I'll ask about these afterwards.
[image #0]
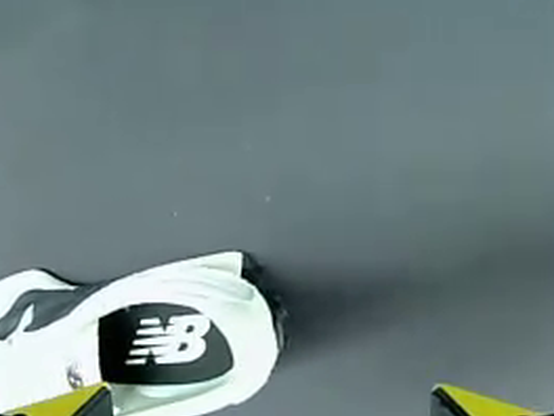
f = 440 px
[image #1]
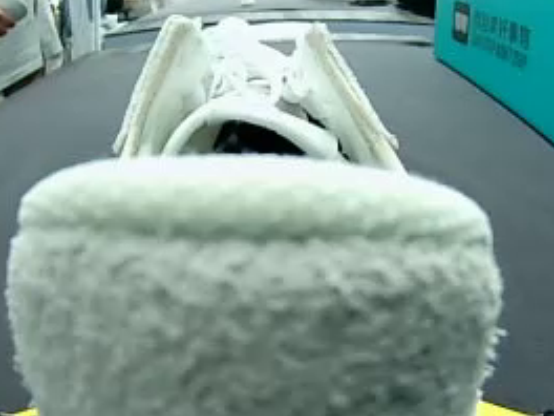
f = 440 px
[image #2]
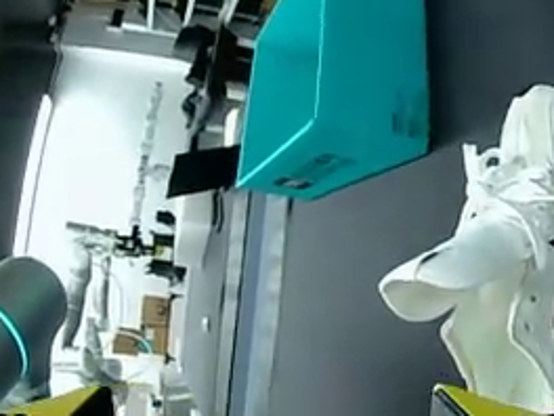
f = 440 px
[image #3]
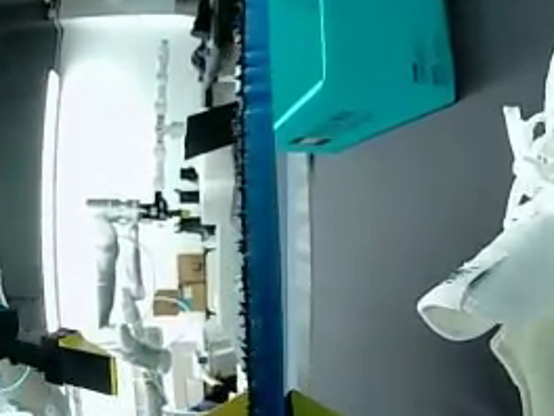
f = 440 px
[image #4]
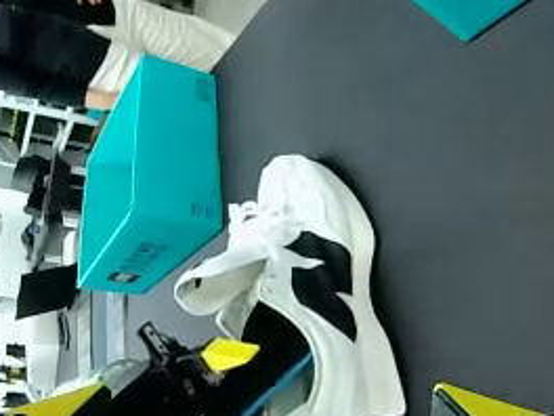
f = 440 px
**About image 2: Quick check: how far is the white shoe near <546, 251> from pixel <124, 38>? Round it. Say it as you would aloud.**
Five hundred twenty-four centimetres

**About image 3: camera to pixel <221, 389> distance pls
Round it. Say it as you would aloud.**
Four hundred five centimetres

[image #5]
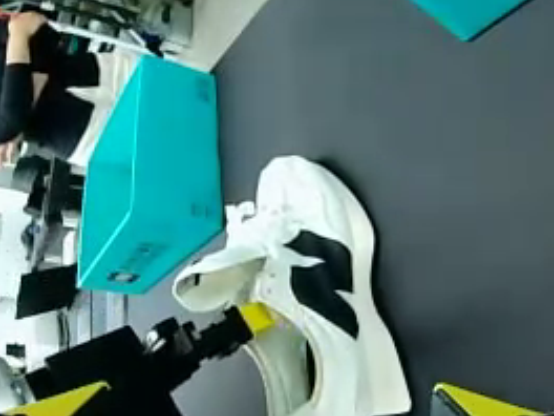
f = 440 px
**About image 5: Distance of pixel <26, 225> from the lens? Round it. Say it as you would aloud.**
Four hundred twelve centimetres

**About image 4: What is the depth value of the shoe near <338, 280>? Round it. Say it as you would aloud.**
Thirty-six centimetres

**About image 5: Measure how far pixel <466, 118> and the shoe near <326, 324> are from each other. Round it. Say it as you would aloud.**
Twenty centimetres

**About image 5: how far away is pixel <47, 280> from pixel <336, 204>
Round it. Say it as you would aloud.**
One hundred thirty-six centimetres

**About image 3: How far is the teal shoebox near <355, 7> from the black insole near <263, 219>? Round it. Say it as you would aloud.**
Thirty-six centimetres

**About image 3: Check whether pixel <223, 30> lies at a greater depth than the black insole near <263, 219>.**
Yes

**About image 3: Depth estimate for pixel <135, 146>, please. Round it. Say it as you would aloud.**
Four hundred thirty-nine centimetres

